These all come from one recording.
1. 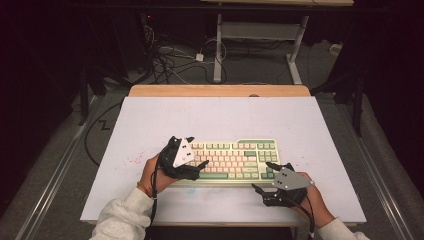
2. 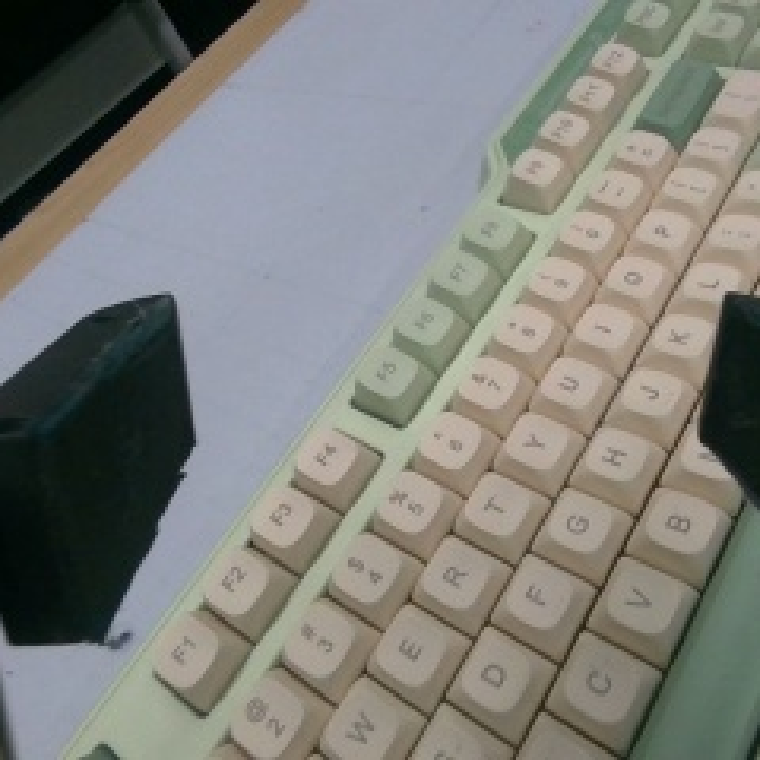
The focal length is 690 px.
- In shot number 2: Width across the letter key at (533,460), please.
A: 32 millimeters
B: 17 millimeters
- B
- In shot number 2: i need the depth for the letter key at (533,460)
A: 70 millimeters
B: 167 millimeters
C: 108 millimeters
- B
